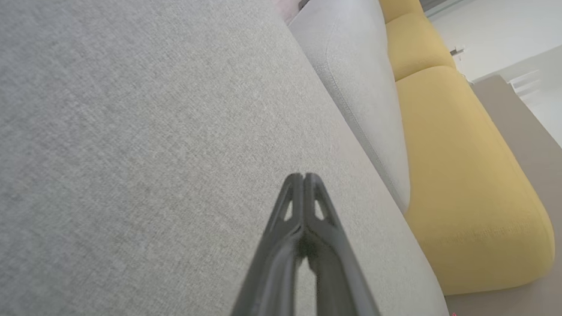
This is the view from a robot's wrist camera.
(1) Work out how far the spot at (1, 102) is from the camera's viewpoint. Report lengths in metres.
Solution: 0.116
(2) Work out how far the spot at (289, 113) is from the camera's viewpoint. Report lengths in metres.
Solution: 0.288
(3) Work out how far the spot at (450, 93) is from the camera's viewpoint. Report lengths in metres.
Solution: 1.292
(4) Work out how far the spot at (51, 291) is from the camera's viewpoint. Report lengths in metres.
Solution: 0.113
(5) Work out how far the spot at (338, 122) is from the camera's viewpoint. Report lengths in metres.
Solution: 0.416
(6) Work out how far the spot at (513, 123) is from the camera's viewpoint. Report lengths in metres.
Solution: 1.334
